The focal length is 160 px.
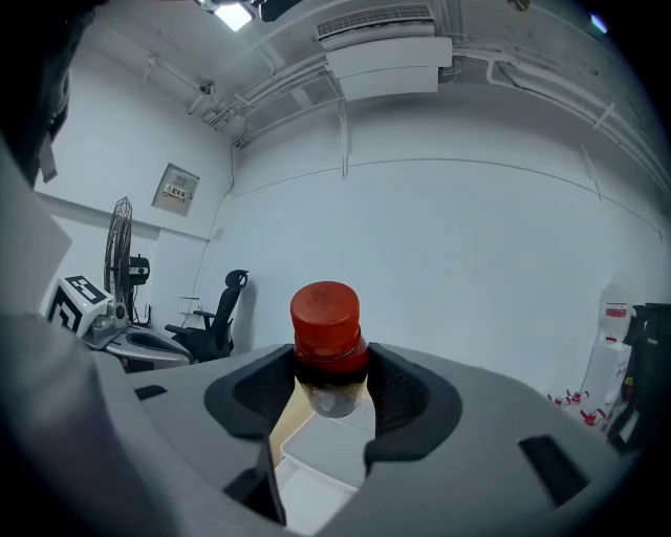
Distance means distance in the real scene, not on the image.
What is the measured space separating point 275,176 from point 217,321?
1501mm

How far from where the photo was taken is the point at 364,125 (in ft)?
3.90

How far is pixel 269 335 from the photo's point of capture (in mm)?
1261

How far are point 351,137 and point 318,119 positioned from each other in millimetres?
623

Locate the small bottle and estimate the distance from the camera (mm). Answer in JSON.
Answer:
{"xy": [326, 336], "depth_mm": 61}

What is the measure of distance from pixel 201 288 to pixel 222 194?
1.28 meters

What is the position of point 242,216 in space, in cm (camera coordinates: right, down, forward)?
(-109.1, -57.1, 165.4)

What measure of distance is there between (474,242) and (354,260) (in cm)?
76.5

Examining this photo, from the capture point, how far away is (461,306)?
75.6cm

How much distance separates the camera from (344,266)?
107.8cm

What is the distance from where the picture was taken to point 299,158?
142.2cm

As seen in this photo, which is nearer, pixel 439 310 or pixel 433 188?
pixel 439 310

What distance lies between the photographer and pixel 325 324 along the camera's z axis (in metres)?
0.06

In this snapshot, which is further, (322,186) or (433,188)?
(322,186)

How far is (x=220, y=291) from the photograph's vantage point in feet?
5.34

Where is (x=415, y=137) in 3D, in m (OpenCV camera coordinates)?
(0.634, -1.018, 0.985)

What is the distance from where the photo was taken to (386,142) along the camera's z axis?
1082 mm

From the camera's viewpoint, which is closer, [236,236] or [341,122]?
[341,122]
